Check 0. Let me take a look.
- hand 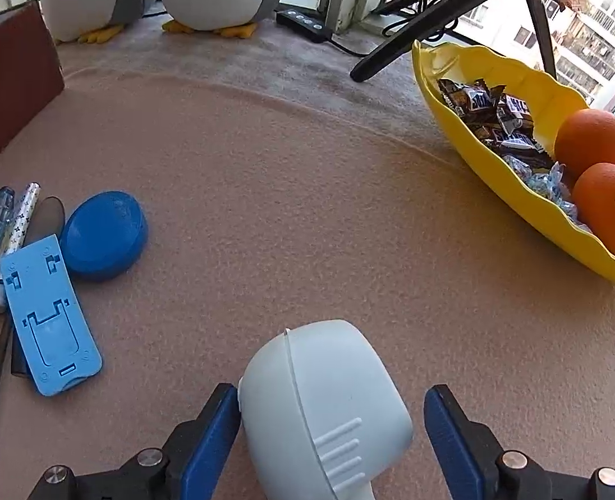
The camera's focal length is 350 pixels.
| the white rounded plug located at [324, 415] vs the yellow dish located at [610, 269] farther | The yellow dish. |
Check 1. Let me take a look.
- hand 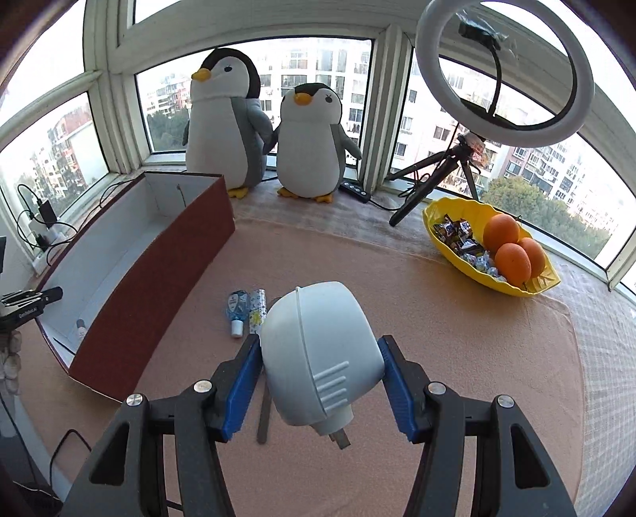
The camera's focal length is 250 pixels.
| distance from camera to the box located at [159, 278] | 9.2 inches. |
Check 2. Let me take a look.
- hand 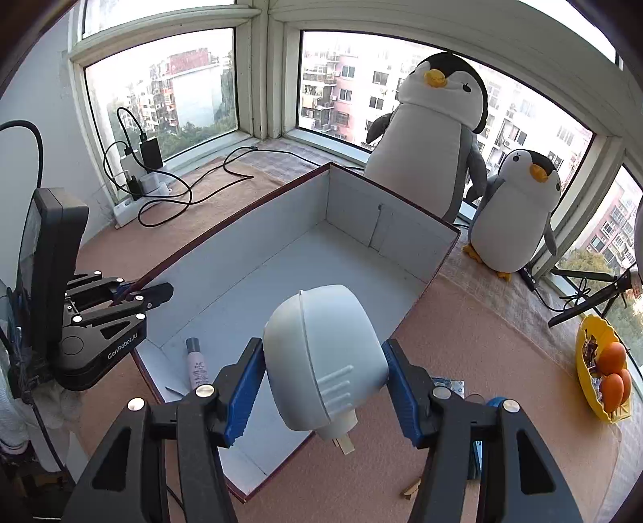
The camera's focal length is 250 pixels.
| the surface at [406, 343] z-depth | 10.6 inches. |
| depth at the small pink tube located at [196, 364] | 8.5 inches. |
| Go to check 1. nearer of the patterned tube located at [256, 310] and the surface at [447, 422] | The surface at [447, 422]. |
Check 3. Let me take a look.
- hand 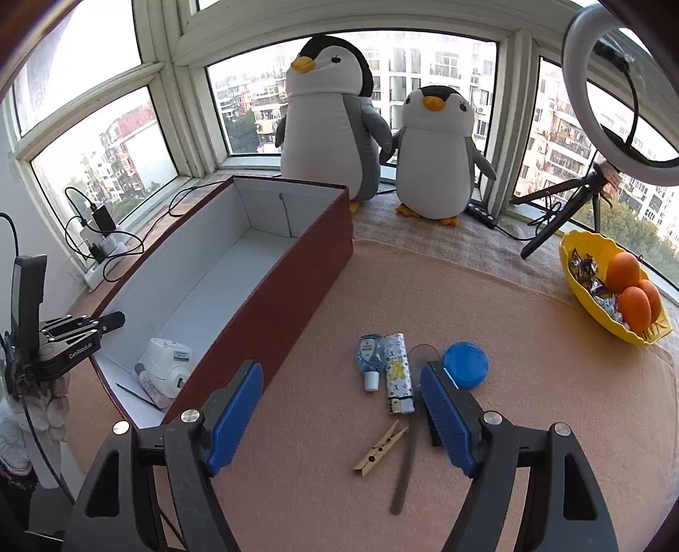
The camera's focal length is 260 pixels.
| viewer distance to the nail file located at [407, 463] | 7.5 inches. |
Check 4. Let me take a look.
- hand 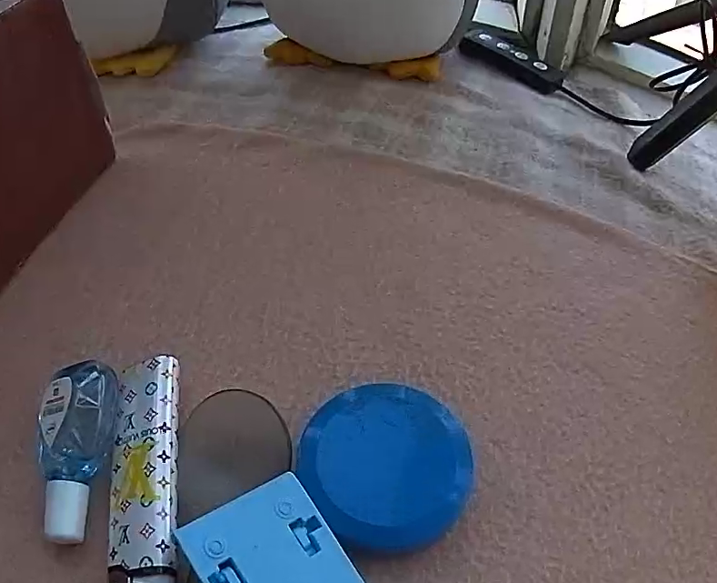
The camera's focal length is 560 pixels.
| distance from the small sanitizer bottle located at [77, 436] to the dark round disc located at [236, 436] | 1.9 inches. |
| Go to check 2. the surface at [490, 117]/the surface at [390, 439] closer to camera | The surface at [390, 439]. |
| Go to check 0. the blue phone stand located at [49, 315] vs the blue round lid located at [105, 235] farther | The blue round lid. |
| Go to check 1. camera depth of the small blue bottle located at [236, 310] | 10.6 inches. |
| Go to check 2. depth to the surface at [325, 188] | 13.0 inches. |
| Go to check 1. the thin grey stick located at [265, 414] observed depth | 8.4 inches. |
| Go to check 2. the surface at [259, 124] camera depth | 21.2 inches. |
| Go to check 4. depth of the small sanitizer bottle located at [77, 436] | 5.7 inches. |
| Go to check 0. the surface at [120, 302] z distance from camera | 5.9 inches. |
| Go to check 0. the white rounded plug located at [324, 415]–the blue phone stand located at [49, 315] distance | 5.4 inches. |
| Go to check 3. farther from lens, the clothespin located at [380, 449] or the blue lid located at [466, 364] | The blue lid. |
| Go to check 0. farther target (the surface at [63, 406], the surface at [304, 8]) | The surface at [304, 8]. |
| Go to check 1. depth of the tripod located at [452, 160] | 12.8 inches. |
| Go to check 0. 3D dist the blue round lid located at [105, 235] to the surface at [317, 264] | 4.3 inches. |
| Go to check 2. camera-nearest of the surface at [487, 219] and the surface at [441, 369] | The surface at [441, 369]. |
